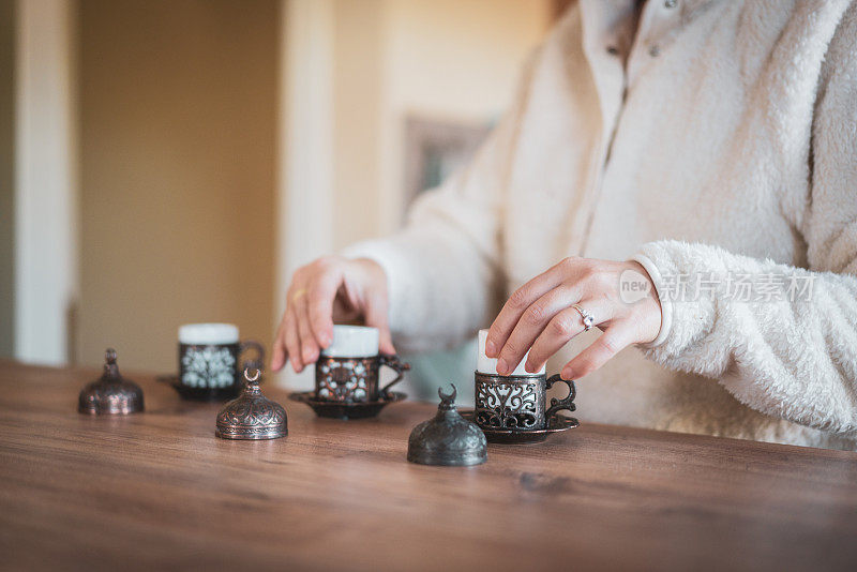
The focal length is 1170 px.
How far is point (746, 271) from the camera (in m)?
1.024
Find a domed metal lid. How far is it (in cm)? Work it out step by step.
Location: (447, 438)
Edges: (410, 435), (484, 440)
Apparent size = √((484 - 410)² + (440 - 435)²) = 74 px
Physical size ≈ 6.0 cm
Distance = focal length · physical size / apparent size = 1170 · 6.0 / 74 = 94.9 cm
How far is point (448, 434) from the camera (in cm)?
94.2
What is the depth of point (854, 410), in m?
1.045
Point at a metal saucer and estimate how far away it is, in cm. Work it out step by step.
Location: (346, 406)
Edges: (288, 397), (405, 399)
Apparent size = √((405 - 288)² + (399 - 397)²) = 117 px
Physical size ≈ 11.4 cm
Distance = focal length · physical size / apparent size = 1170 · 11.4 / 117 = 114.0 cm
